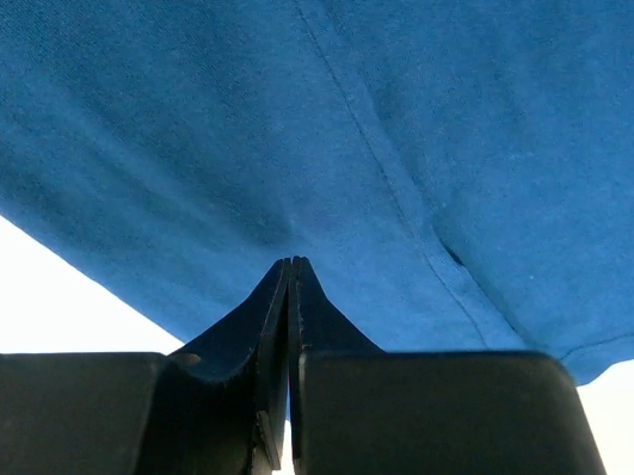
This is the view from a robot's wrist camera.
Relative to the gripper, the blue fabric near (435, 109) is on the right.
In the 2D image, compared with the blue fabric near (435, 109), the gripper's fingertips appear lower.
